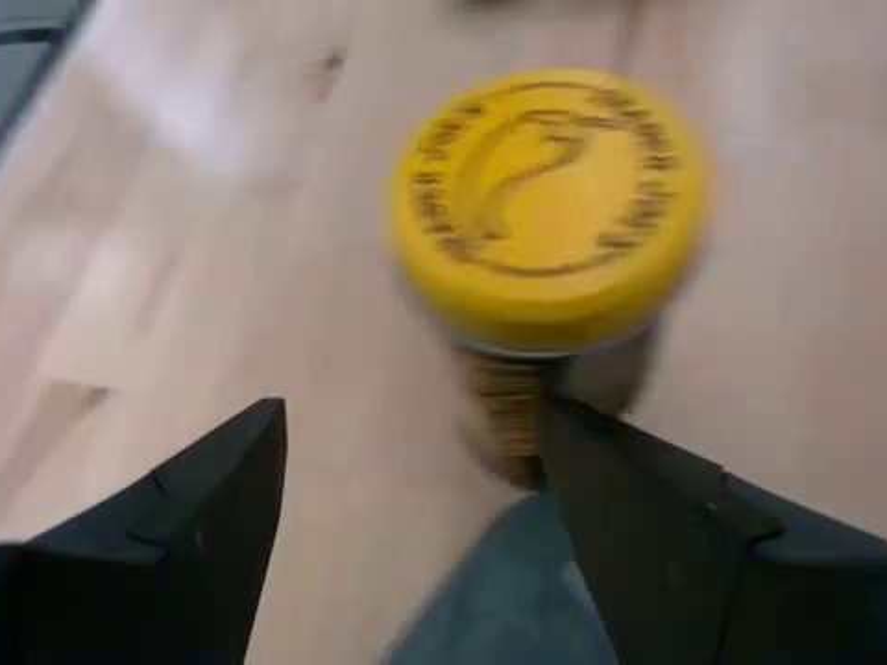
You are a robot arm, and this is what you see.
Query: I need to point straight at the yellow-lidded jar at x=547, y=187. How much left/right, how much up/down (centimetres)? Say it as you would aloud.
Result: Two centimetres right, five centimetres up.
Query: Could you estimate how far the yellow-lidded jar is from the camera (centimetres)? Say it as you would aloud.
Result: Eight centimetres.
